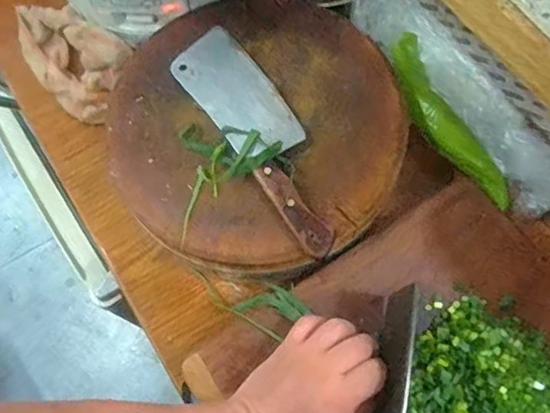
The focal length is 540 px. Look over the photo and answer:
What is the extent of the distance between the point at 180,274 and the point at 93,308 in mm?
891

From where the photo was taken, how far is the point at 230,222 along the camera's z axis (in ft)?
1.68

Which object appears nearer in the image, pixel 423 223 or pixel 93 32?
pixel 423 223

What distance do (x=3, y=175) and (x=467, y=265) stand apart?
1286 mm

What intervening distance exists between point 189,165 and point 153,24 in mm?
197

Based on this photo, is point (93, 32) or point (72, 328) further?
point (72, 328)

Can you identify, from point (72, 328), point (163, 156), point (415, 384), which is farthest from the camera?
point (72, 328)

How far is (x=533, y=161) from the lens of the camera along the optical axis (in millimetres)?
577

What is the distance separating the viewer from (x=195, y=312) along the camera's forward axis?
0.57m

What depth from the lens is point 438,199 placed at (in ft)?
1.82

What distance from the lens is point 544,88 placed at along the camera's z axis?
0.47 metres

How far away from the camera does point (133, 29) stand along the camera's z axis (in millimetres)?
630

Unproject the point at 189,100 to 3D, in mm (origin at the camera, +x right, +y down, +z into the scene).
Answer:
(-88, -108, 558)

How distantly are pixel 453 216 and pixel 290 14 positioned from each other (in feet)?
0.94

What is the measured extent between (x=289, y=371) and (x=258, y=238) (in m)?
0.12

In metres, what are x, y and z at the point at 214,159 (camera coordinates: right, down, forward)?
(-0.059, -0.046, 0.530)

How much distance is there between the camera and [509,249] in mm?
536

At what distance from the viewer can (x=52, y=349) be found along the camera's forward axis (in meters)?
1.32

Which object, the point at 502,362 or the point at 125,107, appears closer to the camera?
the point at 502,362

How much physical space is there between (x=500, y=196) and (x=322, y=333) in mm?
260

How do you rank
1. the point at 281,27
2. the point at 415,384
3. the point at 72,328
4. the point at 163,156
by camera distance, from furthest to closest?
the point at 72,328 → the point at 281,27 → the point at 163,156 → the point at 415,384

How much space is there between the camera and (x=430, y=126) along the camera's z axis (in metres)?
0.59

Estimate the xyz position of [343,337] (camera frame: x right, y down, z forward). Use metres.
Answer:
(0.058, 0.112, 0.465)
